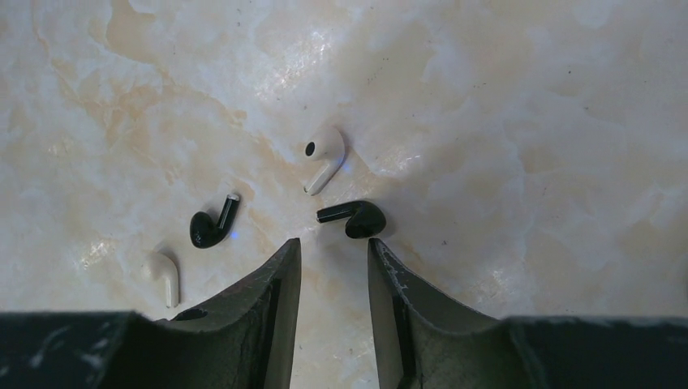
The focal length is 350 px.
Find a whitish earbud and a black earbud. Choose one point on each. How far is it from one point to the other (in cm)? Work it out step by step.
Whitish earbud: at (325, 145), depth ≈ 14.4 cm
Black earbud: at (366, 223), depth ≈ 15.1 cm
Gap in the image plane ≈ 3.6 cm
Depth gap = 15.1 − 14.4 = 0.7 cm
Straight-line distance = √(gap in the image plane² + depth gap²) = √(3.6² + 0.7²) = 3.7 cm
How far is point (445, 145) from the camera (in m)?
0.144
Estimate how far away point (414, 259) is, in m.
0.153
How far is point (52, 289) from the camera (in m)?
0.220
